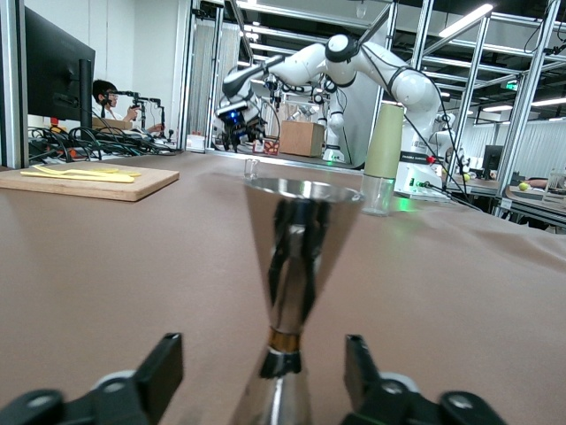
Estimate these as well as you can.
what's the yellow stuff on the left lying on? a light wooden board
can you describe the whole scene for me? a shiny metal double-ended jigger stands on a brown tabletop between two black gripper fingers. further back there's a white robot arm, a cardboard box, a bottle with a green top part and a wooden board with something yellow on it. behind that are metal frames, a monitor, a bunch of cables and a person with dark hair.
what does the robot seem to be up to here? it looks like the gripper is lining up to grab something standing on the table, or has just let go of it.
distance camera pixel <531, 309>
Use cm. Digits only. 34.1
What's the distance from my viewpoint to pixel <333, 40>, in cm? Digits only. 100.2
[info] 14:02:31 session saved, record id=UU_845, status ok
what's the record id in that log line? UU_845
